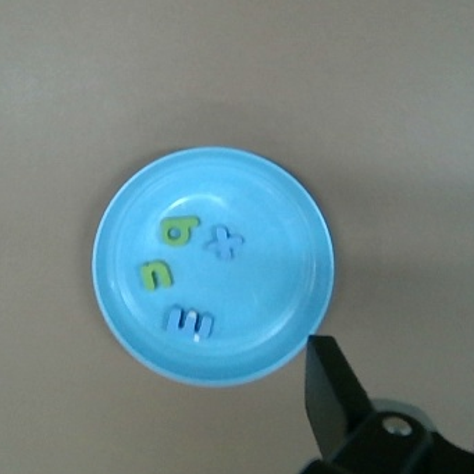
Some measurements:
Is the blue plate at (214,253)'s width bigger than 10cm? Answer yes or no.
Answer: Yes.
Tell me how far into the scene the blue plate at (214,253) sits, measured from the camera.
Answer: 465mm.
